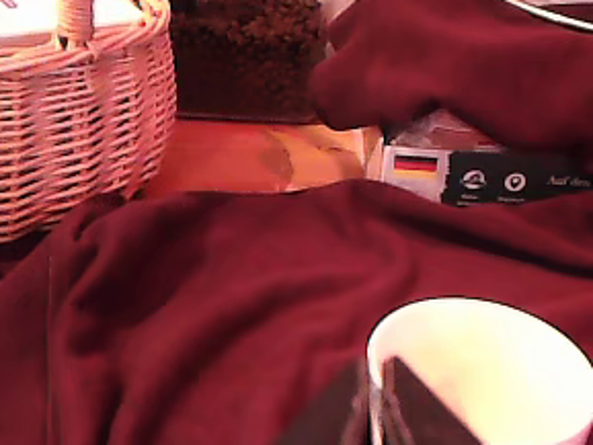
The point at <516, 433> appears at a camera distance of 36.3 centimeters.
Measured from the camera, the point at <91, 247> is 46.3 centimeters away.
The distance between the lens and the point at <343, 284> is 50.4 centimeters.
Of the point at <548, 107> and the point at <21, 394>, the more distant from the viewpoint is the point at <548, 107>.
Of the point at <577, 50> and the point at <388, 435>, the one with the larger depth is the point at <577, 50>.
